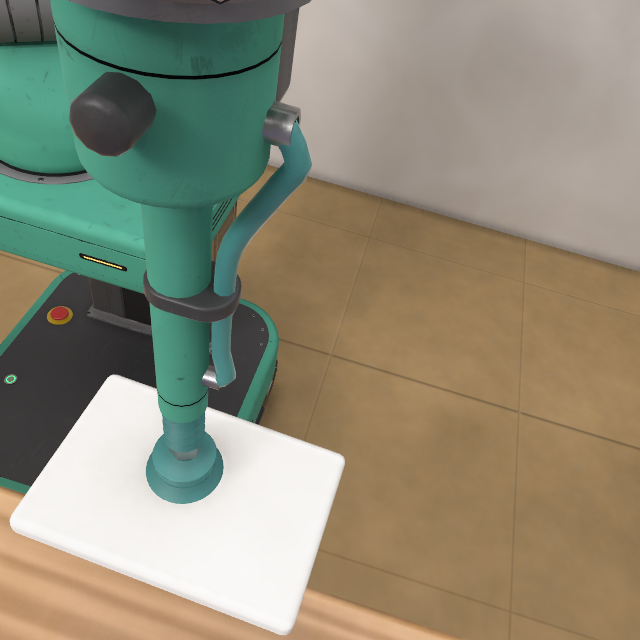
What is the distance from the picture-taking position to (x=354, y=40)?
170.2 cm

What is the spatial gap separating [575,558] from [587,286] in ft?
3.002

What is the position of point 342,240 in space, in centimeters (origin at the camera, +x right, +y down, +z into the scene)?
(7.0, -24.7, 187.6)

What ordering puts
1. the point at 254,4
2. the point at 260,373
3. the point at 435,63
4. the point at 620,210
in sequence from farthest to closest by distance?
1. the point at 620,210
2. the point at 435,63
3. the point at 260,373
4. the point at 254,4

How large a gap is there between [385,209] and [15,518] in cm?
186.1

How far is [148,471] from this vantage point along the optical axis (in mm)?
256

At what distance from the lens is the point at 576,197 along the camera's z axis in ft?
6.136

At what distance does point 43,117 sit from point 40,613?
45.0cm

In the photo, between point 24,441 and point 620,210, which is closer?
point 24,441

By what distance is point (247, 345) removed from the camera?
1222 mm

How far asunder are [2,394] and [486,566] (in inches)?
39.73

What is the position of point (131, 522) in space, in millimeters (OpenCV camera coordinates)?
(-76, 81, 242)

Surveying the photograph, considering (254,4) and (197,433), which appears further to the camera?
(197,433)

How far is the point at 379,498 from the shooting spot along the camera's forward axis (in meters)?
1.331

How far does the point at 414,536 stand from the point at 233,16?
131.3cm

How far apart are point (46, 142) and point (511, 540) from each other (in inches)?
46.73

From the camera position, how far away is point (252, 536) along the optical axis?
246 millimetres

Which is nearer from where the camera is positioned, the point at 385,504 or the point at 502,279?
the point at 385,504

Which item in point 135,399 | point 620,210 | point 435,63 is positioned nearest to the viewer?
point 135,399

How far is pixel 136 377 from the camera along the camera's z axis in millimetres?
1132

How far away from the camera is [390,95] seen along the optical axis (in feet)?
5.870

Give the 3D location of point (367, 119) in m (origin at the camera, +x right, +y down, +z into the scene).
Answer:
(0.147, -0.619, 1.862)

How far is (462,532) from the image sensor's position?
1.308 m
